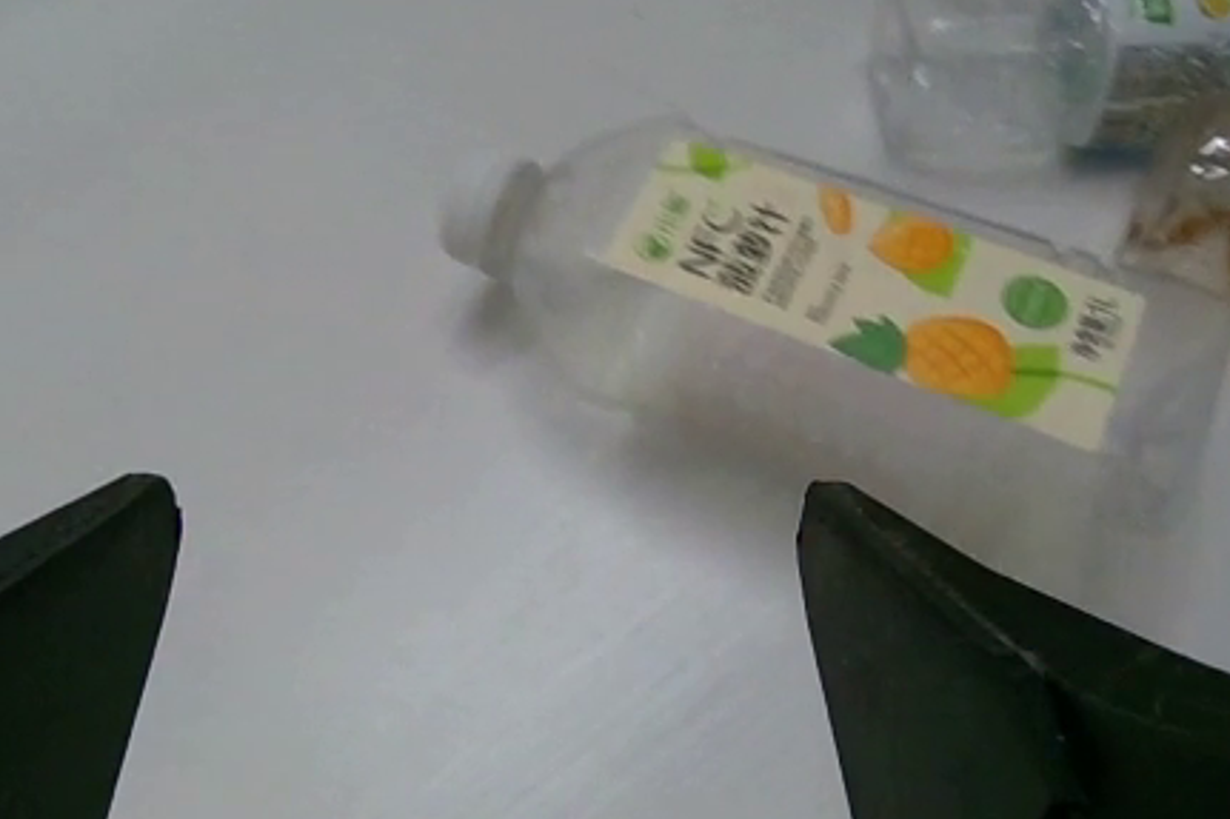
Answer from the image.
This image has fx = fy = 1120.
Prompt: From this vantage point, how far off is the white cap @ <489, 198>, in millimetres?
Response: 364 millimetres

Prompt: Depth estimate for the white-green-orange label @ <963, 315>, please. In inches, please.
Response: 11.8 inches

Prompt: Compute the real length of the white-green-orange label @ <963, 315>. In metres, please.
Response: 0.137 metres

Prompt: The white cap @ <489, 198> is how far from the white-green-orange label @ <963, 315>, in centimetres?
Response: 15.0 centimetres

